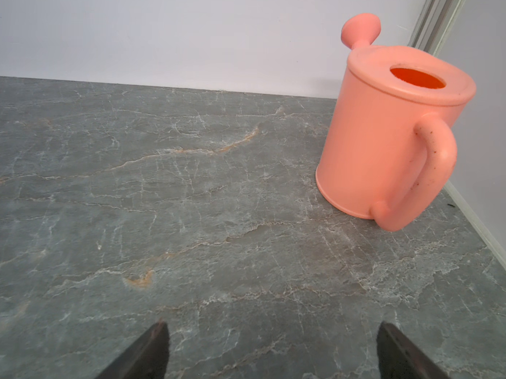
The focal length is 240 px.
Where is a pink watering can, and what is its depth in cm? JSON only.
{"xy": [391, 140], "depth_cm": 18.8}
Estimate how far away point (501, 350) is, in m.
0.17
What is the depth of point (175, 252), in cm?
19.6
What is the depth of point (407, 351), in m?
0.08
